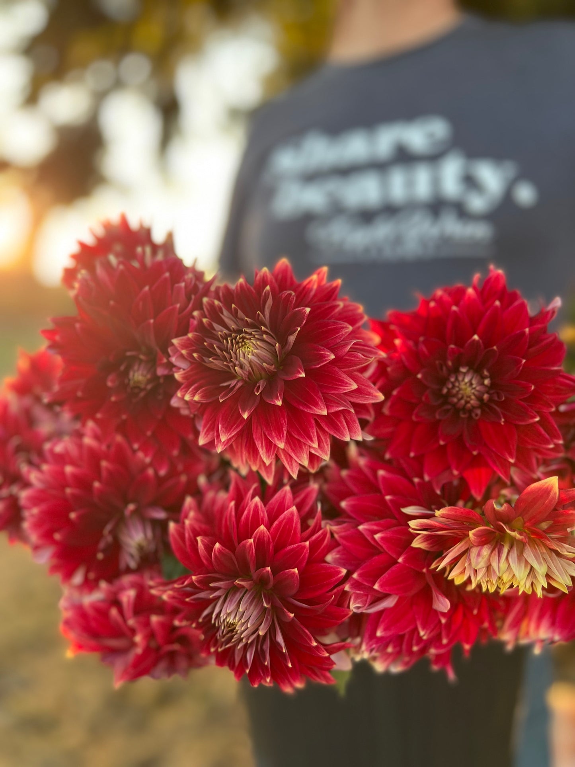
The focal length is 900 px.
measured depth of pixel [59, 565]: 68.3 centimetres
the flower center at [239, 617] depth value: 56.0 centimetres
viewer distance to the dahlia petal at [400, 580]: 56.7 centimetres
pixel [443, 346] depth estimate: 59.2 centimetres
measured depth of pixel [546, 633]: 62.1 centimetres
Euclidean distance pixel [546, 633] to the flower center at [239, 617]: 22.0 centimetres
